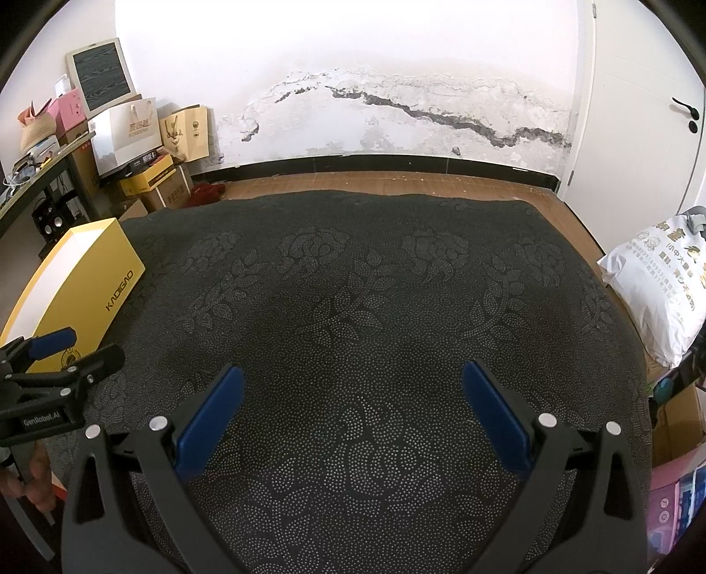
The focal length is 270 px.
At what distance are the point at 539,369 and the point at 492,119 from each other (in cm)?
156.8

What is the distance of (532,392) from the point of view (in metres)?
0.19

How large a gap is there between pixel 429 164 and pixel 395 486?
1.62m

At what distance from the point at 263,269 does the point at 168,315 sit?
0.472ft

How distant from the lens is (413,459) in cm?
17.6

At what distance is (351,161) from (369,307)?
1426 mm

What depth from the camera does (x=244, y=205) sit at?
0.45 m

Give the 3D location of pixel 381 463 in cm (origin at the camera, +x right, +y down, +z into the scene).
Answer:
(2.0, 13.3, 17.6)

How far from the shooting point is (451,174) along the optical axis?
1477 millimetres

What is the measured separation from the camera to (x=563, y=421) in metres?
0.17

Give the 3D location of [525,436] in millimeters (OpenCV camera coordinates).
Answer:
(50, 43, 59)

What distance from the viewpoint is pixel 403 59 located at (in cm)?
100.7

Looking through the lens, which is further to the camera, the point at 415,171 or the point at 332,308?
the point at 415,171

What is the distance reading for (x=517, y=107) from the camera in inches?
42.89

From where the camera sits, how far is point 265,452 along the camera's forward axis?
18.5 centimetres

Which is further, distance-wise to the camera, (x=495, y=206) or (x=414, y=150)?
(x=414, y=150)

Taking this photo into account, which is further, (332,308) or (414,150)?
(414,150)
